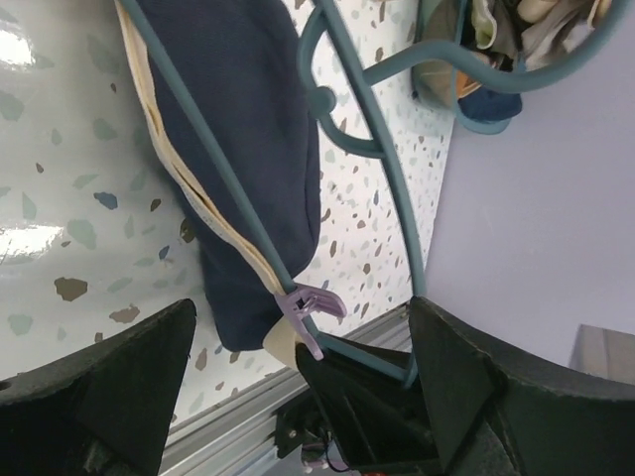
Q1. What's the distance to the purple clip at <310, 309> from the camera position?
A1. It's about 9.1 in away.

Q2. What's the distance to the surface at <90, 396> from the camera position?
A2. It's about 3.2 in away.

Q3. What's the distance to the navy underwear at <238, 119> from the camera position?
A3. It's about 11.2 in away.

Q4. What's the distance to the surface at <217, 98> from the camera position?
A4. It's about 10.5 in away.

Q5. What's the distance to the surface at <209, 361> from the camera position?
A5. It's about 13.6 in away.

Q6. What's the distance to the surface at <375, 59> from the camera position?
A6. It's about 17.3 in away.

